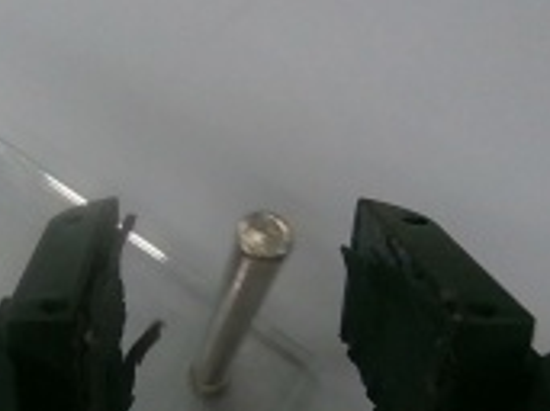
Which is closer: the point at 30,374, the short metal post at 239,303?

the point at 30,374

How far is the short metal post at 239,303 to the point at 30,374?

4.2 cm

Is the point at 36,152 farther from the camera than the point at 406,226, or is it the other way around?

the point at 36,152

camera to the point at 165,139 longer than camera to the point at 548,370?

yes

